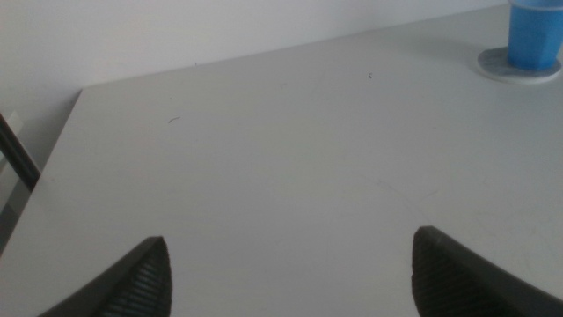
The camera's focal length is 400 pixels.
Euclidean distance, fingertips → the dark rod at (18, 155)?
Roughly 400 mm
